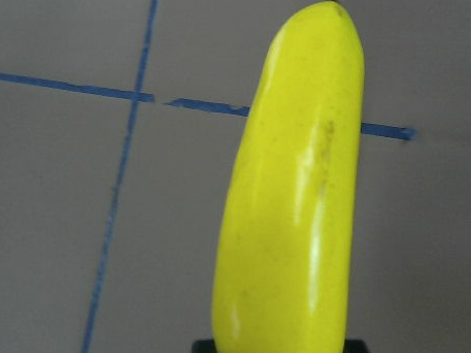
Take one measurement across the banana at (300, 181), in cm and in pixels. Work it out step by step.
True size ≈ 3.6 cm
Opposite edges: (232, 176), (354, 185)
Size in the image = √((354 - 232)² + (185 - 176)²) = 122 px
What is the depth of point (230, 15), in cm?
51.8
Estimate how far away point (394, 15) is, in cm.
43.4
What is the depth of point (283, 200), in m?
0.130
